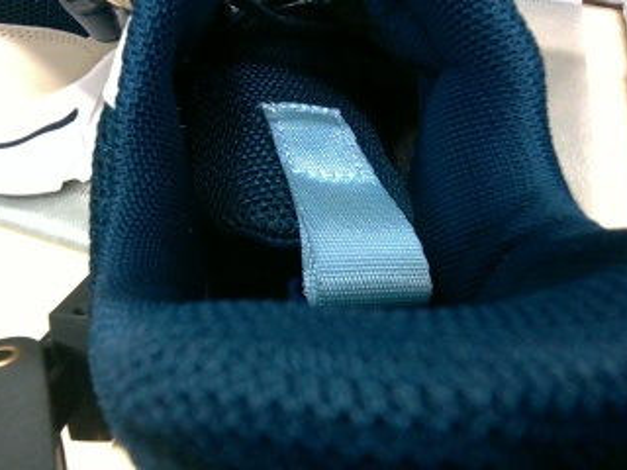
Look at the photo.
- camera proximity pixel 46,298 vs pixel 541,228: Pixel 541,228
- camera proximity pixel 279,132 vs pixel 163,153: Pixel 163,153
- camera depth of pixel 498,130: 7.0cm
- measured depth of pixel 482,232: 7.1cm
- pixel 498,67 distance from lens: 7.0cm
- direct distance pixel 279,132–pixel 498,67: 4.0cm
